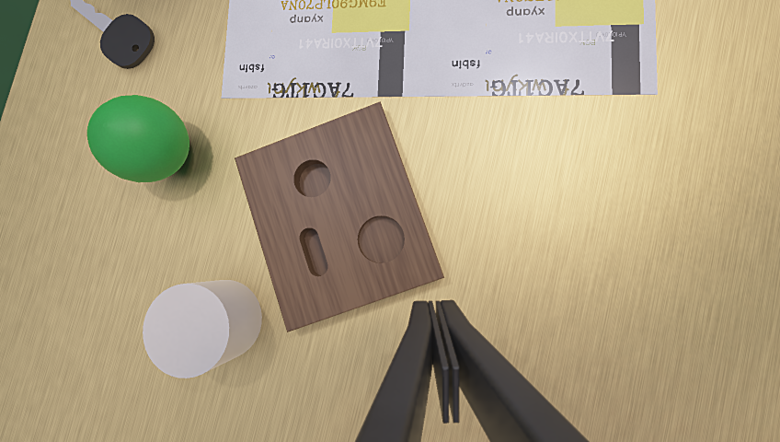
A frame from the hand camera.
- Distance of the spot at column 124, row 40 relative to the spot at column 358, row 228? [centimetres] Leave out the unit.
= 16
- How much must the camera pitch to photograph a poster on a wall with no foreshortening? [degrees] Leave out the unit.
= 81
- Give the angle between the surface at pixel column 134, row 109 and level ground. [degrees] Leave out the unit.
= 38
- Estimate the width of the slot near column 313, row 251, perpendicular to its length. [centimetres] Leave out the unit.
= 1
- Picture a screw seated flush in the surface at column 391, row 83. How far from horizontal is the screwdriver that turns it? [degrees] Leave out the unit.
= 90
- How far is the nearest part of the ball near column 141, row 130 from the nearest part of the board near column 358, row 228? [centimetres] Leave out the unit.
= 2
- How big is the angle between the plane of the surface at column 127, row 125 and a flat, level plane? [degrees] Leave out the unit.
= 24
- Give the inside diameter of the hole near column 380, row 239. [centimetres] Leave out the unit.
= 2
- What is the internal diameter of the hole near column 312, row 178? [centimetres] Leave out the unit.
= 2
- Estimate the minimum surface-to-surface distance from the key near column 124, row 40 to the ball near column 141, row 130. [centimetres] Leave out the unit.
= 4
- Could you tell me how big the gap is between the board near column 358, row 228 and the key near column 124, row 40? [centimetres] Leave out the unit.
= 8
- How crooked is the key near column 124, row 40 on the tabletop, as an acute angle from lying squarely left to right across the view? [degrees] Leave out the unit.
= 39
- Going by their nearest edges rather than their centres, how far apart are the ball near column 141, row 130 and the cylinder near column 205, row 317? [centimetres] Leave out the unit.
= 5
